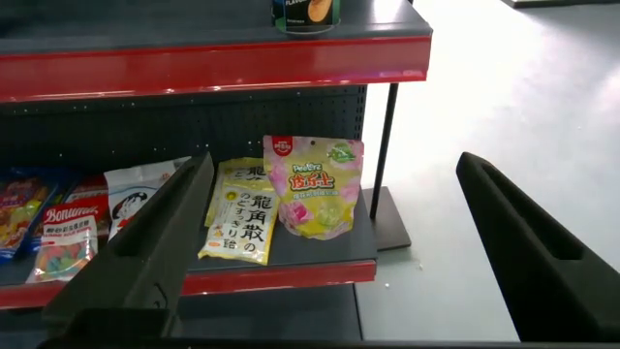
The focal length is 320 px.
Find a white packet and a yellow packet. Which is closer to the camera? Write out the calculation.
White packet: at (134, 183), depth ≈ 67.7 cm
Yellow packet: at (313, 165), depth ≈ 54.7 cm
Compare the depths: 54.7 < 67.7
Answer: yellow packet
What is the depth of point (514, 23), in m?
2.316
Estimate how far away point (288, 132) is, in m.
0.749
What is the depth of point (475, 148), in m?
1.530
